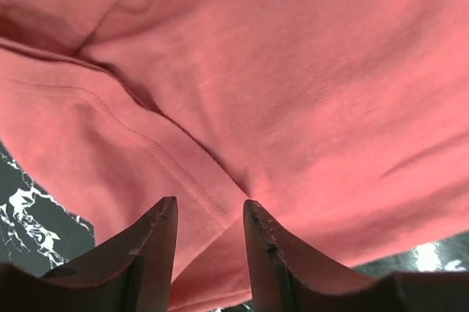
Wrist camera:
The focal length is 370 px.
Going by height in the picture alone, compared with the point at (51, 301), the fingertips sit higher.
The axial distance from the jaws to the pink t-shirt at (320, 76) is 4.2 centimetres.
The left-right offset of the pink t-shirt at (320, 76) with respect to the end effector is 4.5 centimetres to the right.
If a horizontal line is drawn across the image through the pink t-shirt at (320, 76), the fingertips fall below it.
